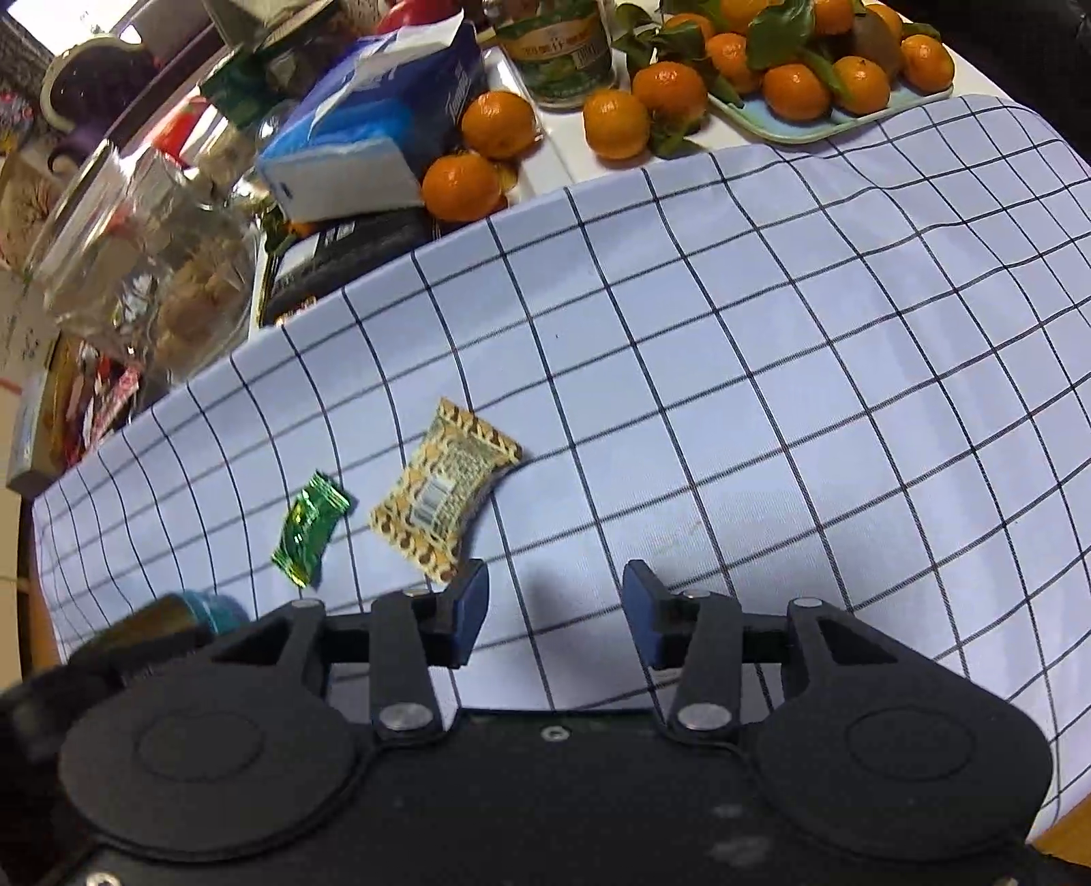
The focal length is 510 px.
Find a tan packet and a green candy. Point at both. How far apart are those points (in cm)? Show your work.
Tan packet: at (444, 495), depth ~ 20.8 cm
Green candy: at (311, 529), depth ~ 23.3 cm
Difference in the image plane ~ 8.0 cm
Depth difference = 23.3 - 20.8 = 2.5 cm
Straight-line distance = sqrt(difference in the image plane**2 + depth difference**2) = sqrt(8.0**2 + 2.5**2) = 8.4 cm
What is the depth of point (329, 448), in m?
0.257
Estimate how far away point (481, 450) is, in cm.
21.4
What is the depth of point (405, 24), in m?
0.287
